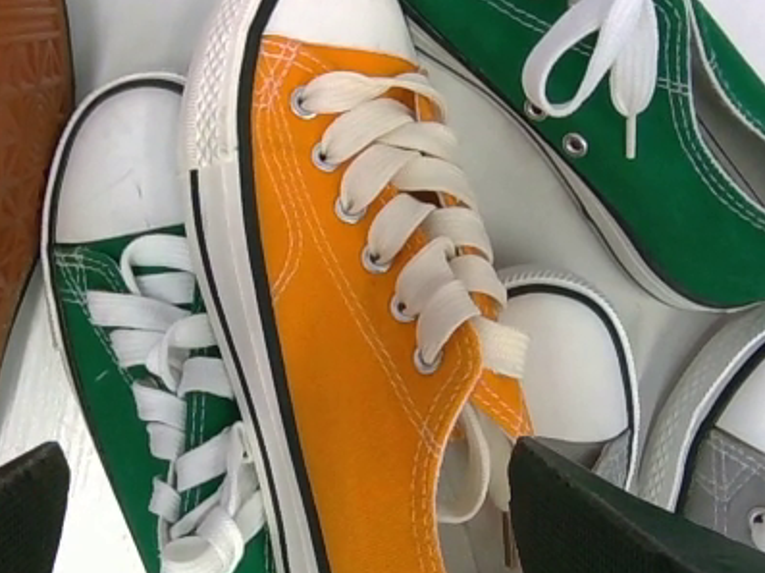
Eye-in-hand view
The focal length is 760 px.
(1) If you covered the half of the photo that does show the green shoe at (723,213), which half would stay visible, left or right?
Solution: left
(2) Suppose the orange shoe at (353,292) and the green shoe at (723,213) swapped spots. In the image, which side of the orange shoe at (353,292) would the green shoe at (723,213) then be on: left or right?
Solution: left
